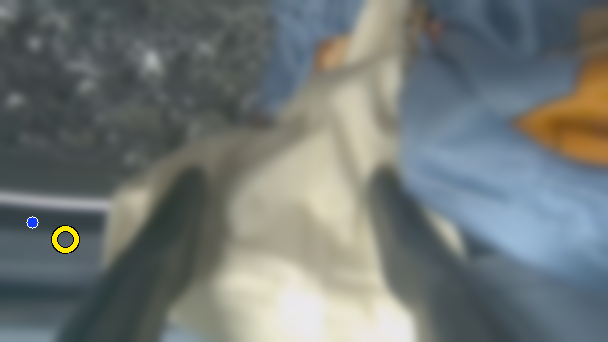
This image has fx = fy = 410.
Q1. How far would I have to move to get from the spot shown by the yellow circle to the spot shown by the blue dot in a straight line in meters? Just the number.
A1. 0.012

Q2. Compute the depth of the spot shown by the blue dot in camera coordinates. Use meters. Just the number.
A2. 0.125

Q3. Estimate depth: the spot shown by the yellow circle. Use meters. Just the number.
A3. 0.125

